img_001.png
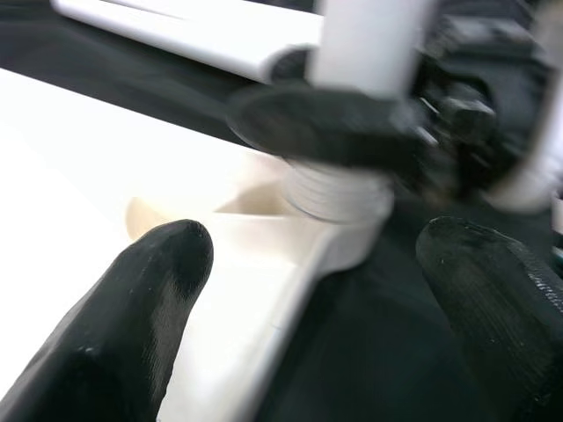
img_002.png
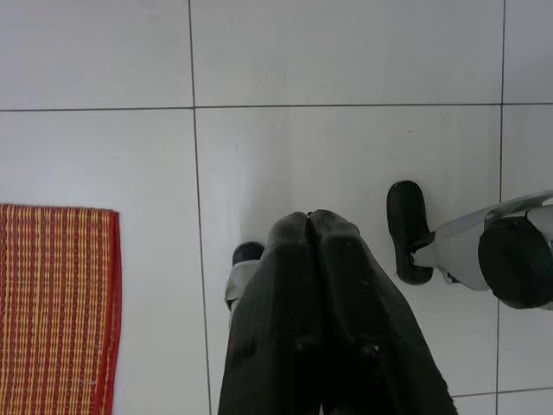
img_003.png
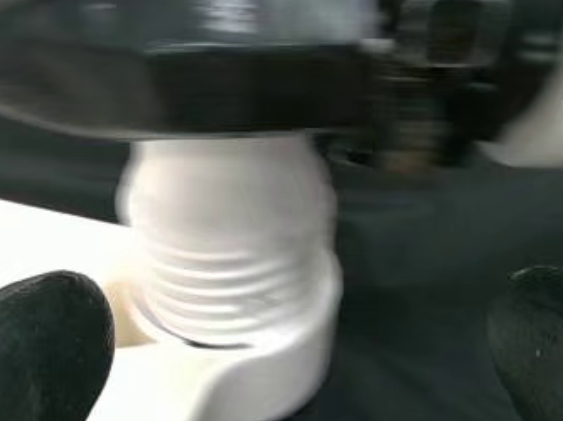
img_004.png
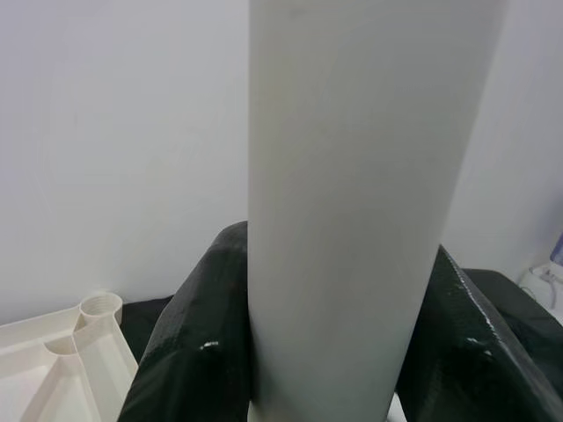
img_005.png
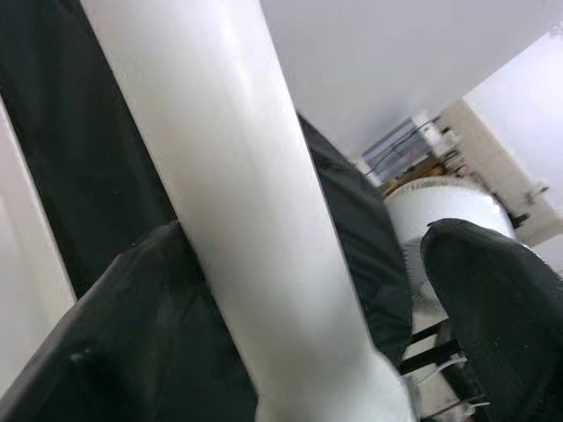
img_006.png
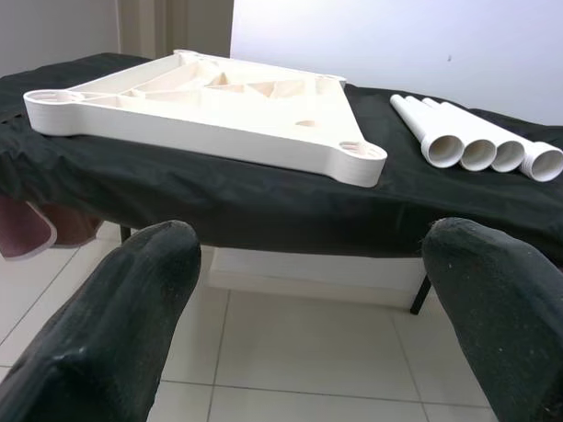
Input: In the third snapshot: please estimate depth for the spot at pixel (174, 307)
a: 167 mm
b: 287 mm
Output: a
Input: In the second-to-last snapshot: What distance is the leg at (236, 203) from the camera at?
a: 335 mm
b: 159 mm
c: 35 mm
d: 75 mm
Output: d
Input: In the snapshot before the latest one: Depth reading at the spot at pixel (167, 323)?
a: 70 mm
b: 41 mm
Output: a
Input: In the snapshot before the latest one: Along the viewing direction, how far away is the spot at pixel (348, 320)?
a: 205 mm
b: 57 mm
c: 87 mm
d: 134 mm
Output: c
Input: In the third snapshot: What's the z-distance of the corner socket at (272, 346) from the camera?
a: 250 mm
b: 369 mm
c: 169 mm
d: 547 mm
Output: c
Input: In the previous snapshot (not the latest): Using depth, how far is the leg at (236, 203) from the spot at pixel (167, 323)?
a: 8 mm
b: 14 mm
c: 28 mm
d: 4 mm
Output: c
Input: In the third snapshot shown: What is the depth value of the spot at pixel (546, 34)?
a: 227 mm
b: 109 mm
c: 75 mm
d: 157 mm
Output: b
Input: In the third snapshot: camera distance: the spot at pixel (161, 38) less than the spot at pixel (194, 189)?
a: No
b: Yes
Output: b
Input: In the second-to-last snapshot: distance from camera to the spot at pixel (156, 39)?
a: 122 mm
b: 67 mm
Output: b
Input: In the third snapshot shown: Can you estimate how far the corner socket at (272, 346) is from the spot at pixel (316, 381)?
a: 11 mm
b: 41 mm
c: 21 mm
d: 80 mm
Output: c
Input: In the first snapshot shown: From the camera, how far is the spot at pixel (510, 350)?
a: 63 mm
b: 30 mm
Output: a
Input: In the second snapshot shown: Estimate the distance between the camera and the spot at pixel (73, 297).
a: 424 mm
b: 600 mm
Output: b
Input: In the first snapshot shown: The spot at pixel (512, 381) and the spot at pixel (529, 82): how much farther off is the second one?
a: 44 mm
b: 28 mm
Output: a
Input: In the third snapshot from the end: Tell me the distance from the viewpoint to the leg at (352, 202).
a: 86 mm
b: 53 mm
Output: b
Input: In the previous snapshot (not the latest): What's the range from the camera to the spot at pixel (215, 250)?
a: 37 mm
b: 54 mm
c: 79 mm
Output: c
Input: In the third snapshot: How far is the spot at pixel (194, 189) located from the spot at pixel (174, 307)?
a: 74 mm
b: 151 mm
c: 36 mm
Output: c
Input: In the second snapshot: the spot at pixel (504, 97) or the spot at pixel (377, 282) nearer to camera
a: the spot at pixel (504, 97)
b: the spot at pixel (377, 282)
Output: b
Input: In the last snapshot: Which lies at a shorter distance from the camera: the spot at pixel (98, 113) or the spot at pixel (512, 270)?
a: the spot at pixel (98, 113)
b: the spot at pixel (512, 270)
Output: b
